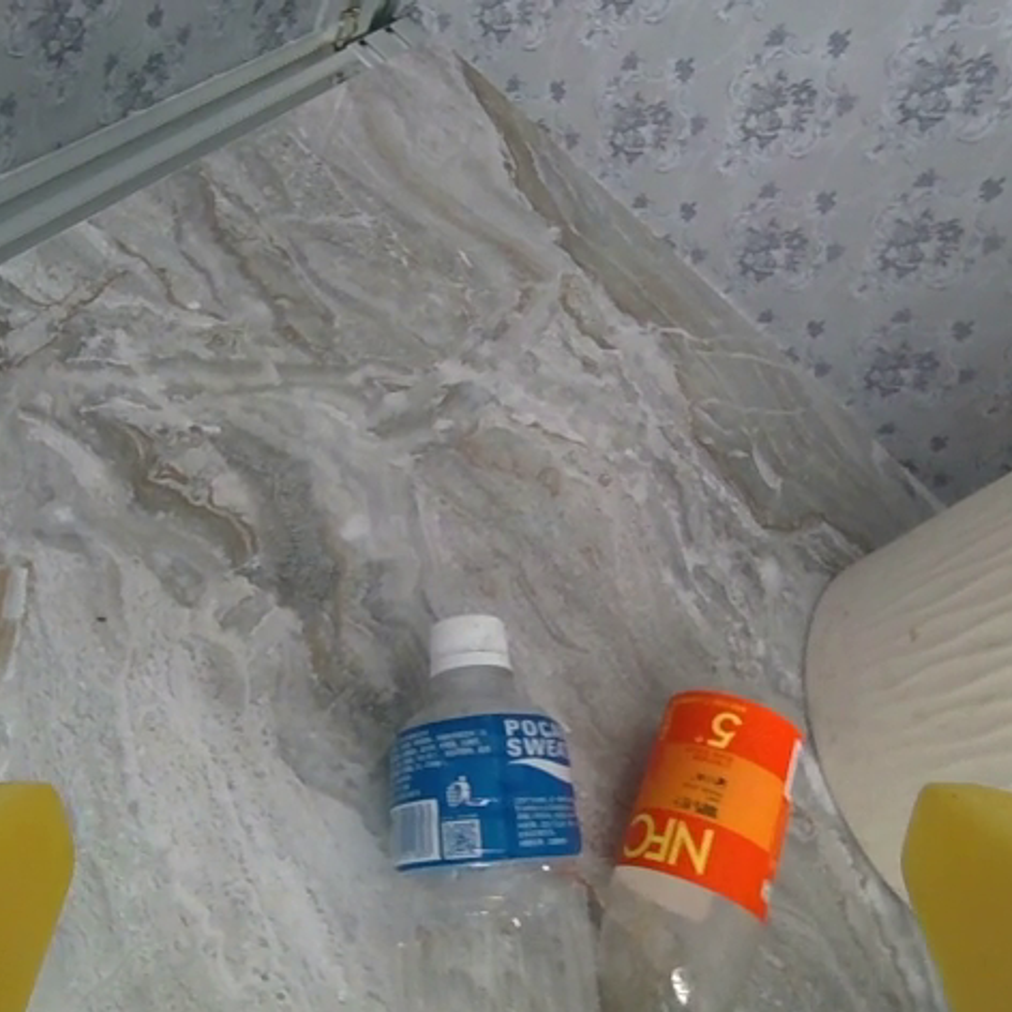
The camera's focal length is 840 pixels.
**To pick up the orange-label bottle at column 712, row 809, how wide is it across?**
0.056 metres

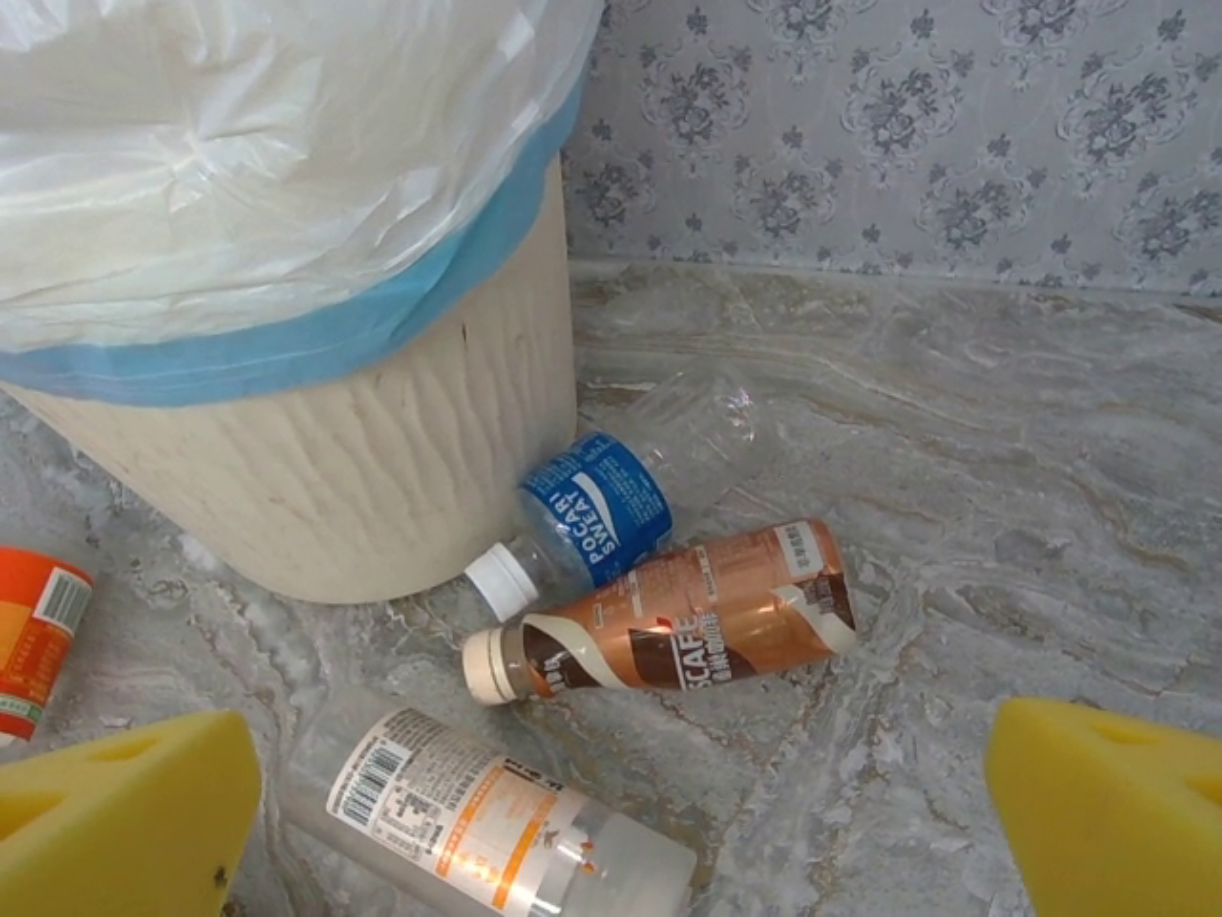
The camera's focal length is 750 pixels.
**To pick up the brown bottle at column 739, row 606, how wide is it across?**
0.051 metres

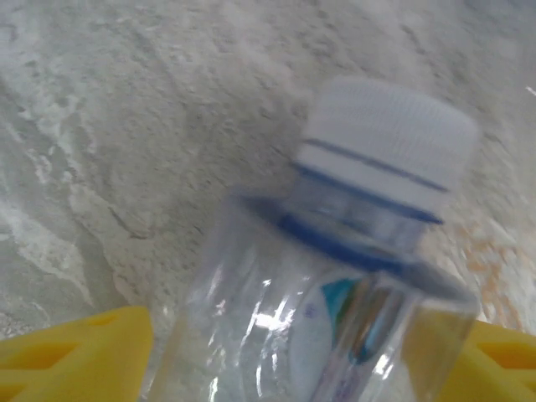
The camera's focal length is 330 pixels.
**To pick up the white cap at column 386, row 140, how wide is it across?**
0.032 metres

